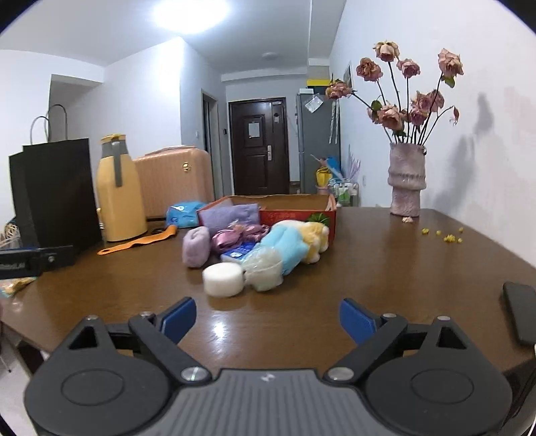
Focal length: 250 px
Camera distance of the purple cloth at [231, 214]?
54.0cm
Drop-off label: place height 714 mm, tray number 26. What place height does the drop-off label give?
714 mm
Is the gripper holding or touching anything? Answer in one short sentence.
No, the gripper's fingers are open and not holding anything.
I'm trying to tell which is farther from the camera, the yellow thermos at [119, 191] or the thing at [224, 279].
the yellow thermos
I'd like the distance from the camera to the orange strap at [137, 243].
58.9cm
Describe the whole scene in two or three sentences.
A brown table in a white-walled room holds a cluster of mixed items in the middle, with a tall yellow container on the left and a vase of dried pink flowers on the right. A dark door is visible at the back of the room. Two black gripper fingers reach in from the bottom of the view.
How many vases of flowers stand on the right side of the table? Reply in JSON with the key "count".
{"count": 1}
